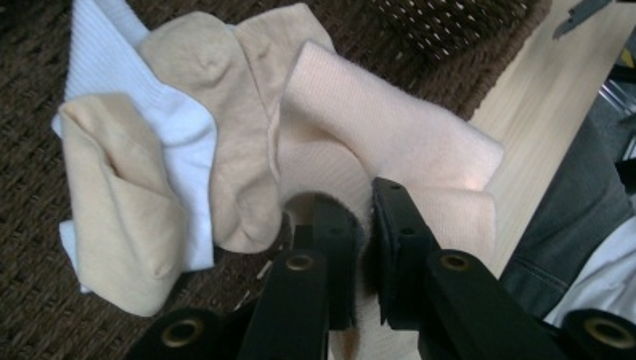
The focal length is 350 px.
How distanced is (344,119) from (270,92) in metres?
0.15

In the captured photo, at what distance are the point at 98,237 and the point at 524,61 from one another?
0.39 metres

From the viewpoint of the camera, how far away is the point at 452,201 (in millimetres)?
121

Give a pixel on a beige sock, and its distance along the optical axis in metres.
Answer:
(121, 201), 0.186 metres

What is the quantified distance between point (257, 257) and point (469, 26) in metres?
0.22

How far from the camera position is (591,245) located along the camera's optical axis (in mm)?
412

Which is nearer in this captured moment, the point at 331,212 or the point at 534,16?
the point at 331,212

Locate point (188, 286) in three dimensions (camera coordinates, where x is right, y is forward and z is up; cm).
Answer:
(-9.1, 24.5, -7.5)

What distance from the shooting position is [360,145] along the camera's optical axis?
0.12 meters

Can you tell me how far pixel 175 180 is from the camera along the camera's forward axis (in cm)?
22.8

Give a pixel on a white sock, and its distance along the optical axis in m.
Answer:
(177, 119), 0.232 m

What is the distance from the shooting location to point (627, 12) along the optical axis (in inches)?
14.93

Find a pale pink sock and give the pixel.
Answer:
[386,129]

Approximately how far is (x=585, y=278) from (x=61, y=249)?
512 mm

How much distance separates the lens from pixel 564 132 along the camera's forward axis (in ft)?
1.14

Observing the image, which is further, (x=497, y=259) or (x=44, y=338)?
(x=497, y=259)

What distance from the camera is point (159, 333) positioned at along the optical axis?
56mm

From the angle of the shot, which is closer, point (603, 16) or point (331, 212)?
point (331, 212)

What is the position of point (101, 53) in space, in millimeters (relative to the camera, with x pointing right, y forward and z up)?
(-130, 211, 76)

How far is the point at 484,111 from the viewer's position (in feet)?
1.06

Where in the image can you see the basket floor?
(32, 312)
